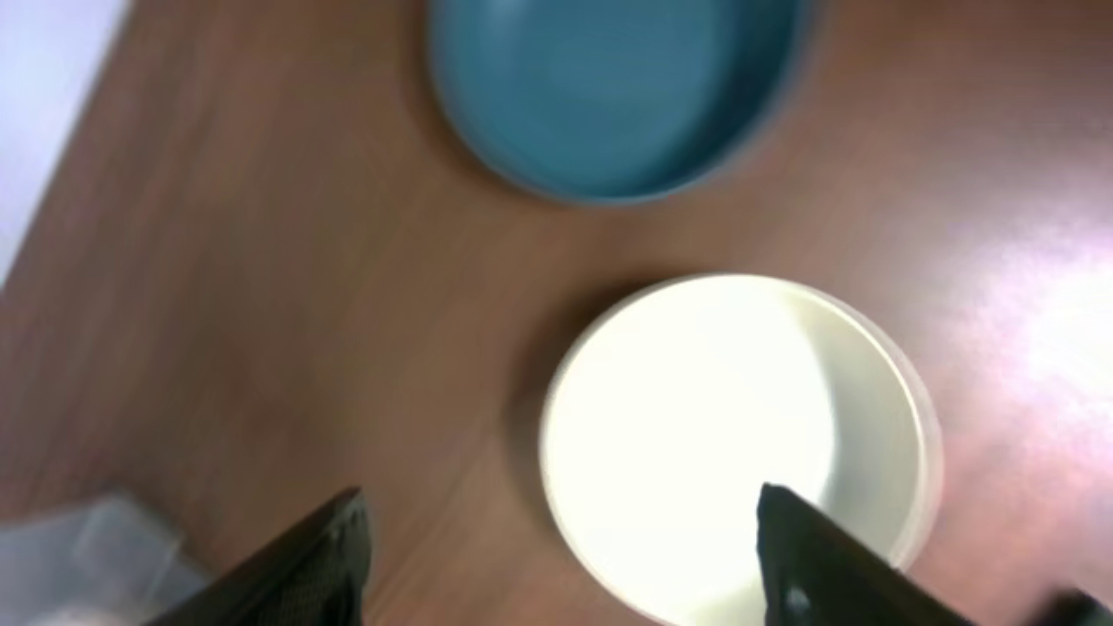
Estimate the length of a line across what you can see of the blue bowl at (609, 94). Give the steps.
Actual size ≈ 20.9 cm
Opposite edges: (440, 101), (774, 101)
Size in the image = 774 - 440 = 334 px
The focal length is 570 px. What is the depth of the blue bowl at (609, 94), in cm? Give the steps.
Depth = focal length × actual size / size in the image = 570 × 20.9 / 334 = 35.7 cm
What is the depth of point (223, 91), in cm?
40.8
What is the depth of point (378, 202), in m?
0.389
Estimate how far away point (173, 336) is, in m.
0.430
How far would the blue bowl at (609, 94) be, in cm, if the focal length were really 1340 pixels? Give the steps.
Depth = focal length × actual size / size in the image = 1340 × 20.9 / 334 = 83.9 cm
